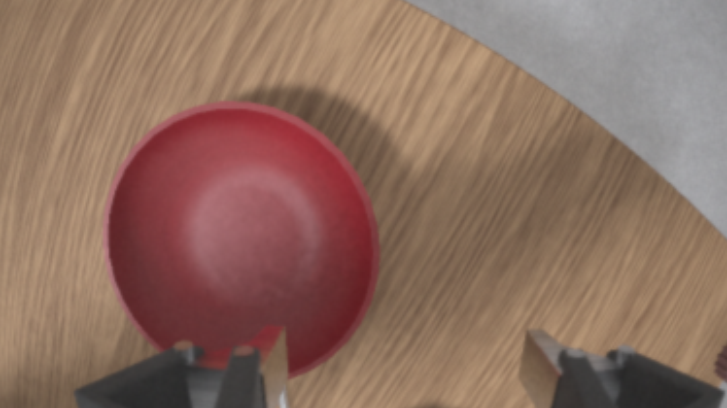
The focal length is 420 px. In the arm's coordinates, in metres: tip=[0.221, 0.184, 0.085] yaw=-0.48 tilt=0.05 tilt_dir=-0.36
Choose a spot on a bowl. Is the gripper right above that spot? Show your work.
Bowl: pixel (242, 234)
Going straight down, the gripper lands at: (382, 256)
Offset right in the picture: about -0.070 m
Offset up in the picture: about 0.012 m
Picture right, in the arm's axes = (cos(yaw), sin(yaw)) = (cos(-0.48), sin(-0.48)) = (0.887, -0.462)
Picture up, in the arm's axes = (-sin(yaw), cos(yaw)) = (0.462, 0.887)
Move = offset right * picture right + offset up * picture up = -0.070 * (0.887, -0.462) + 0.012 * (0.462, 0.887) = (-0.057, 0.043) m
Target = tip + move = (0.221, 0.184) + (-0.057, 0.043) = (0.164, 0.227) m
Length of the move = sqrt((-0.057)^2 + 0.043^2) = 0.071 m
Lined up (within 0.02 m)? 0.071 >= 0.02, so no
